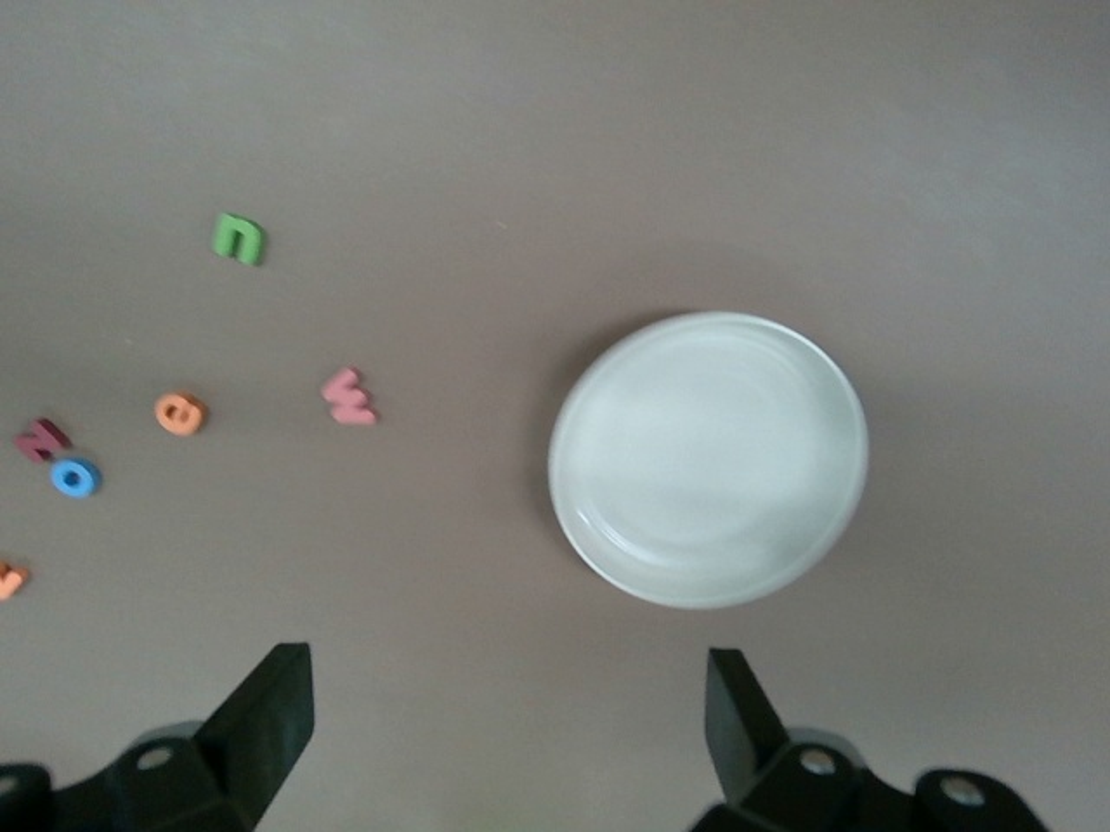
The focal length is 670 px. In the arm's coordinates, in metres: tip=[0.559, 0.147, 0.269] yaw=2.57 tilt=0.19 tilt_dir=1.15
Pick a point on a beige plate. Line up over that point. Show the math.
Beige plate: pixel (708, 458)
Where the gripper would land: (525, 383)
Error right in the picture ≈ 0.118 m
Error up in the picture ≈ -0.051 m
Picture right, in the arm's axes = (cos(yaw), sin(yaw)) = (cos(2.57), sin(2.57)) = (-0.841, 0.541)
Picture up, in the arm's axes = (-sin(yaw), cos(yaw)) = (-0.541, -0.841)
Move = error right × picture right + error up × picture up = 0.118 × (-0.841, 0.541) + (-0.051) × (-0.541, -0.841) = (-0.072, 0.107) m
Target = tip + move = (0.559, 0.147) + (-0.072, 0.107) = (0.487, 0.254) m
Length of the move = √((-0.072)² + 0.107²) = 0.129 m
Already lined up (within 0.02 m)? 0.129 ≥ 0.02, so no
